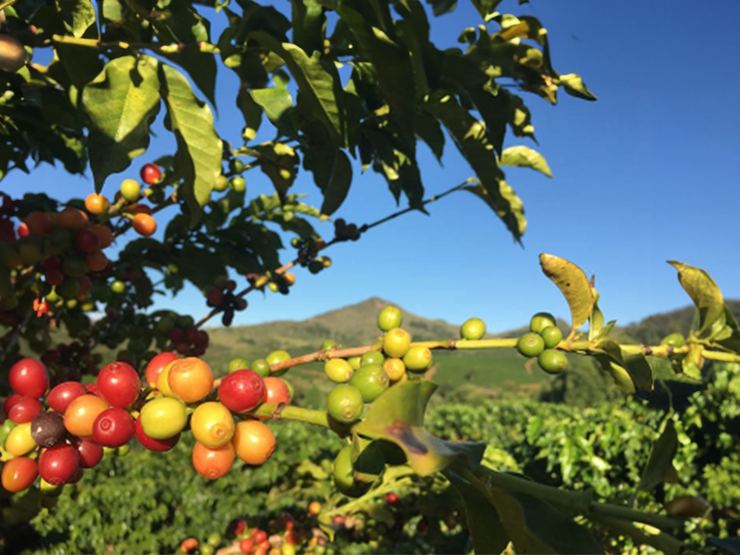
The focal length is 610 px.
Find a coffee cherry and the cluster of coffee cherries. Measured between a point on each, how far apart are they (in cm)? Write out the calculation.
Coffee cherry: pixel (212, 425), depth ≈ 21.1 cm
Cluster of coffee cherries: pixel (544, 343), depth ≈ 27.1 cm
Offset in the image plane ≈ 13.5 cm
Depth offset = 27.1 - 21.1 = 6.0 cm
Straight-line distance = √(offset in the image plane² + depth offset²) = √(13.5² + 6.0²) = 14.8 cm
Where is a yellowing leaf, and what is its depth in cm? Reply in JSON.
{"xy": [570, 287], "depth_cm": 25.7}
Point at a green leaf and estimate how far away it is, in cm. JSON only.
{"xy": [191, 140], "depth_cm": 35.1}
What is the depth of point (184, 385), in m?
0.220
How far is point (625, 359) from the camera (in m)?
0.246
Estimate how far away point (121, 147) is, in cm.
32.0
